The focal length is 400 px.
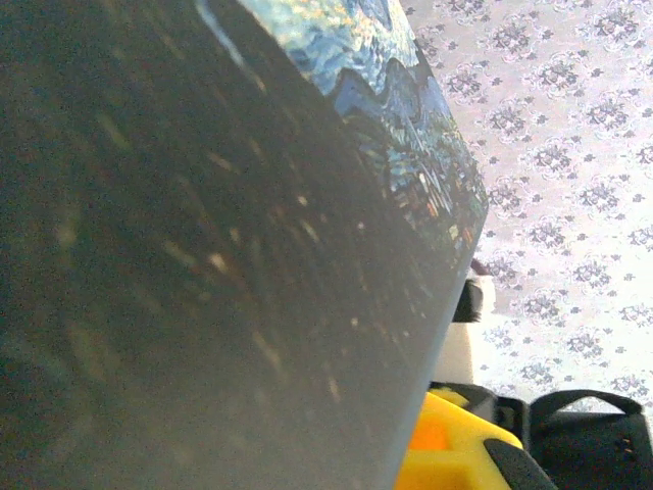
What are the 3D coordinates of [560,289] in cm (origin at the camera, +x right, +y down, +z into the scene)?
(35.8, 6.8, 62.1)

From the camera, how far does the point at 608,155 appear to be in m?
0.567

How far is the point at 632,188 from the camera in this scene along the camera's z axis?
1.853 ft

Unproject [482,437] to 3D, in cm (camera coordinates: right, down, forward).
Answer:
(2.6, 3.3, 6.8)

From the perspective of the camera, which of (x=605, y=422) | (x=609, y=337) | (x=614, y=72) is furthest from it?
(x=609, y=337)

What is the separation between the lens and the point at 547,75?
574 millimetres

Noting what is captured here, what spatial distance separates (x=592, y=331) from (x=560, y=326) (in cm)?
4.5

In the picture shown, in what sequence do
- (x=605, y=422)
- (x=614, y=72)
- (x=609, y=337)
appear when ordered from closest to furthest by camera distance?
(x=605, y=422) → (x=614, y=72) → (x=609, y=337)

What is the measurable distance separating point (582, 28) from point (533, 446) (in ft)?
1.891

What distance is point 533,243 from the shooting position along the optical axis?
0.623 m

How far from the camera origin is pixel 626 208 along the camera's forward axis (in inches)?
22.51

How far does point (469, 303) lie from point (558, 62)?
0.523 meters

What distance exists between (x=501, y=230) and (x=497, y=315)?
0.471ft

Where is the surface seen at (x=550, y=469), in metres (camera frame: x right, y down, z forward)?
(0.121, 0.123, 0.218)

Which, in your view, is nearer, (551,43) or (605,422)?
(605,422)

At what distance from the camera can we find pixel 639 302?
0.589 metres

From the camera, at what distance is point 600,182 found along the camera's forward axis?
0.577 meters

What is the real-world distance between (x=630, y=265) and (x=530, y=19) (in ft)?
1.270

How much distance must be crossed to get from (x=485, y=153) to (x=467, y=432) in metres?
0.620

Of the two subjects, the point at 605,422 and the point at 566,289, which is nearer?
the point at 605,422

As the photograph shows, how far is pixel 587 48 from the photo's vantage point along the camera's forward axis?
1.811 ft

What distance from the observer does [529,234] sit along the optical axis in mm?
623

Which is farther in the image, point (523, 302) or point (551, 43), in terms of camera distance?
point (523, 302)
